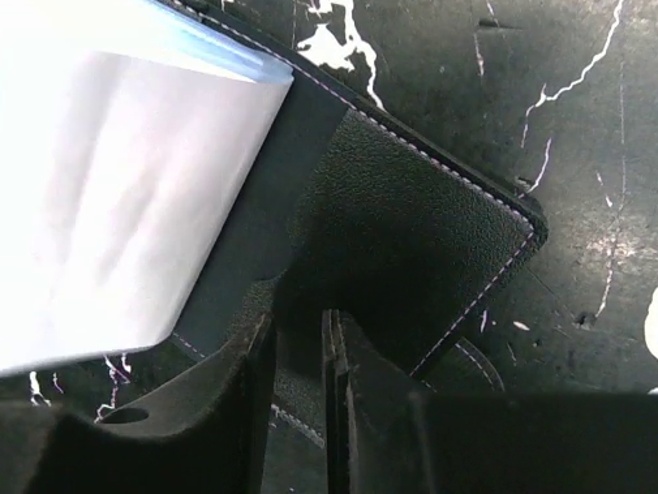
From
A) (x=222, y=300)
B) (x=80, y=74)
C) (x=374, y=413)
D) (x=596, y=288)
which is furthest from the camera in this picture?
(x=222, y=300)

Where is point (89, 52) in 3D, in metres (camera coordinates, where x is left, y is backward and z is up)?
(0.048, -0.102, 0.038)

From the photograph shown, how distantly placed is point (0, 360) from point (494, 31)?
143mm

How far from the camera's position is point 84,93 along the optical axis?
105 mm

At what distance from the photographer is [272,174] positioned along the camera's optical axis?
0.14 m

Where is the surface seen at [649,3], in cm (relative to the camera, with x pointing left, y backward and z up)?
(-6.7, -10.8, 5.1)

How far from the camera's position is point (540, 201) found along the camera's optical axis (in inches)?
5.01

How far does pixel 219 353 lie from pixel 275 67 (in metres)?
0.07

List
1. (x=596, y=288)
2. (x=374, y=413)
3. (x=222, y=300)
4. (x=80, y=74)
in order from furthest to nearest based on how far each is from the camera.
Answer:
(x=222, y=300)
(x=596, y=288)
(x=80, y=74)
(x=374, y=413)

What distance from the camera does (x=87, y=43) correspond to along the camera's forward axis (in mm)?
102

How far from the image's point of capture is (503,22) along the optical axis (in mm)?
117

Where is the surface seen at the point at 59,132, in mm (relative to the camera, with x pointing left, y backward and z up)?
(57, -108, 24)

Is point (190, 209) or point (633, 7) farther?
point (190, 209)

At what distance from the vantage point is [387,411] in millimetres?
74

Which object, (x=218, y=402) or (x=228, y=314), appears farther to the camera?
(x=228, y=314)

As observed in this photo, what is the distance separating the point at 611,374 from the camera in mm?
137

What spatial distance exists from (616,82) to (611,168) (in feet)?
0.06

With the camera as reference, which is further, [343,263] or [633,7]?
[343,263]

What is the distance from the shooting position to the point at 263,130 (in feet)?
0.44

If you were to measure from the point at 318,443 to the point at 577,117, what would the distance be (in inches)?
5.02

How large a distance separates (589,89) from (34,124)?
12.1 centimetres

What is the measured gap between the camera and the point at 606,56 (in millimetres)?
113

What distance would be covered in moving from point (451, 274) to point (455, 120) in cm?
3.9
